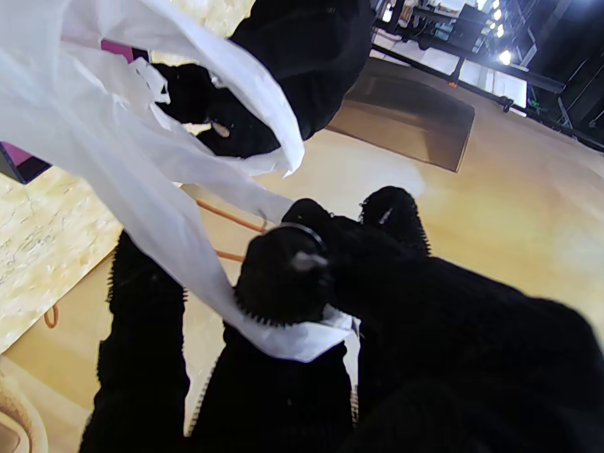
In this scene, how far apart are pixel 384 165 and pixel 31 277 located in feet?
1.812

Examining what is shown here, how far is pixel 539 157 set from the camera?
706 millimetres

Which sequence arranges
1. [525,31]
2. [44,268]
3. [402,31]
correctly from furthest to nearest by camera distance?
[525,31], [402,31], [44,268]

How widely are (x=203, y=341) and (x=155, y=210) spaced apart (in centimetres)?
37.6

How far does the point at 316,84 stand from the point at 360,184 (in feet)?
1.463

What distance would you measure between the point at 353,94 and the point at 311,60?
68.3cm

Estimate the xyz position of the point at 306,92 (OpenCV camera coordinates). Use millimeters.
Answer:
(3, -79, 206)

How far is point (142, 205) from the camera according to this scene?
0.094 metres

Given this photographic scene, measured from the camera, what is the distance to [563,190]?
2.138ft

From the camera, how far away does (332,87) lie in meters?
0.205

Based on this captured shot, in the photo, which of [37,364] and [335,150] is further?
[335,150]

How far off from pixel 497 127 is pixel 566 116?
262.3 cm

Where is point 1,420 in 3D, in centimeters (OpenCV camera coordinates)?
(-28.2, 18.3, 34.0)

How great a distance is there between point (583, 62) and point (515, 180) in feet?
9.405

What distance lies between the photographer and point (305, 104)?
0.210 meters

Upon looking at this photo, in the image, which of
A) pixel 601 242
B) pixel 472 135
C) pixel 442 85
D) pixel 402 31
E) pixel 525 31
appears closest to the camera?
pixel 601 242

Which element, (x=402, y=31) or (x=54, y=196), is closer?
(x=54, y=196)

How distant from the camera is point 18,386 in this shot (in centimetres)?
36.2

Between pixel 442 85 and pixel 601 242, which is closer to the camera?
pixel 601 242

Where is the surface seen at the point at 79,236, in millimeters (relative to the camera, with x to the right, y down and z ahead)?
(-250, 11, 408)

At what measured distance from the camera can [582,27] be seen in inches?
97.74

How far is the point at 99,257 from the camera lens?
456 millimetres

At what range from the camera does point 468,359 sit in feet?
0.164
